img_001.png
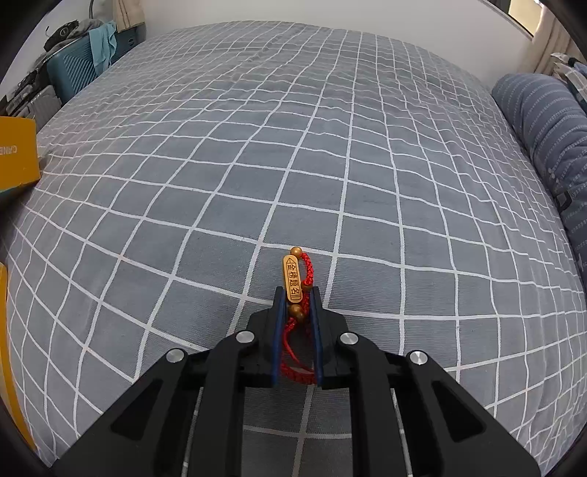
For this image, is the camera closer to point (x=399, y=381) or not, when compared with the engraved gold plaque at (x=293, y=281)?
yep
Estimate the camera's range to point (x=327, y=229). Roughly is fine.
roughly 16 centimeters
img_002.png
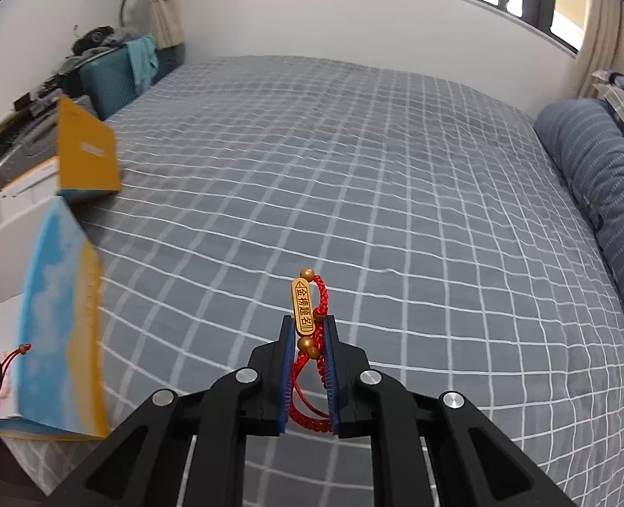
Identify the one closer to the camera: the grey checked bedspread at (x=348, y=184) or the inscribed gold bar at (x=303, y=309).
the inscribed gold bar
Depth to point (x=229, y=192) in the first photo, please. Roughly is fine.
roughly 17 centimeters
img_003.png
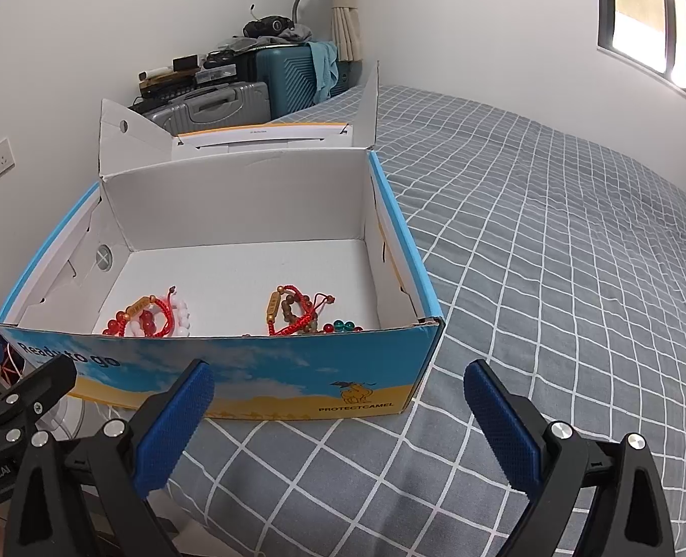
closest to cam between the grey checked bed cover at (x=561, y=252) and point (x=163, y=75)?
the grey checked bed cover at (x=561, y=252)
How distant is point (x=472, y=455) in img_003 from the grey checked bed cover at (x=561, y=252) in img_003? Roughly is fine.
roughly 36 centimeters
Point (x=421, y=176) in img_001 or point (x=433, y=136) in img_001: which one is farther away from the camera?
point (x=433, y=136) in img_001
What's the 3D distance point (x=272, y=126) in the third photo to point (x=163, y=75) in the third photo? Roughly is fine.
roughly 60 centimeters
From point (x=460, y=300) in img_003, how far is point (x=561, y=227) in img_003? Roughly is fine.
roughly 33 centimeters
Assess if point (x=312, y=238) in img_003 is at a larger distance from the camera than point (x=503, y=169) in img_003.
nope
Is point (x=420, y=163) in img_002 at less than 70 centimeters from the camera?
yep
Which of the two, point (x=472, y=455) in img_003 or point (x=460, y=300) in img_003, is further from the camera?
point (x=460, y=300) in img_003
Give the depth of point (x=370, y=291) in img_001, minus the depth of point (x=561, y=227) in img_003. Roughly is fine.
-33 centimeters
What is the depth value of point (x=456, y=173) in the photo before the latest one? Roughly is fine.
roughly 47 centimeters
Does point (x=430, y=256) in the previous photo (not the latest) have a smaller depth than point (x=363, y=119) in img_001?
nope
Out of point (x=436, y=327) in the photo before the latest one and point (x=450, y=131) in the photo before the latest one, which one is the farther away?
point (x=450, y=131) in the photo before the latest one
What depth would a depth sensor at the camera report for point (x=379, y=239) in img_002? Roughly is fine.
roughly 33 centimeters
